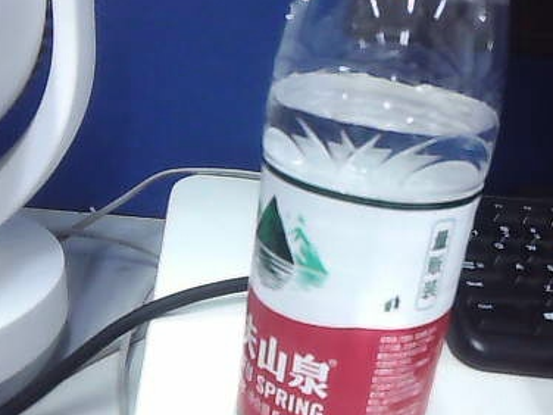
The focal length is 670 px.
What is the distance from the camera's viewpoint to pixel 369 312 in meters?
0.180

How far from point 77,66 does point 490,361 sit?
25.3 cm

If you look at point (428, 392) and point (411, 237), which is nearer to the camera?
point (411, 237)

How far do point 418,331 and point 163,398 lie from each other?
133mm

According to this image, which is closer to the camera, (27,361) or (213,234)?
(27,361)

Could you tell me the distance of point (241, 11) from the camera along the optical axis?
0.509 metres

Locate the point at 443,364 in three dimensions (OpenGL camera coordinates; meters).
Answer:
(0.081, -0.076, -0.322)

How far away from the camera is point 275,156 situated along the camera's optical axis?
0.592 ft

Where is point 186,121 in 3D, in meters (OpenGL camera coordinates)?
(-0.073, 0.069, -0.541)

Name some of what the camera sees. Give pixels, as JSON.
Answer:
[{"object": "water bottle", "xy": [366, 242]}]

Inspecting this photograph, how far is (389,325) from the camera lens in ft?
0.597

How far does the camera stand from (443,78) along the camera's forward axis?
0.545 ft

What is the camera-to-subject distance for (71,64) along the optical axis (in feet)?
1.115

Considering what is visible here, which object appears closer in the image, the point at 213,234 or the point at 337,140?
the point at 337,140

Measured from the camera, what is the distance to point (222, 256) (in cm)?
38.9

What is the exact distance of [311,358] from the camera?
0.189 metres

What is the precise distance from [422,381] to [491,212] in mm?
250

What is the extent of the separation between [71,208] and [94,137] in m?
0.067
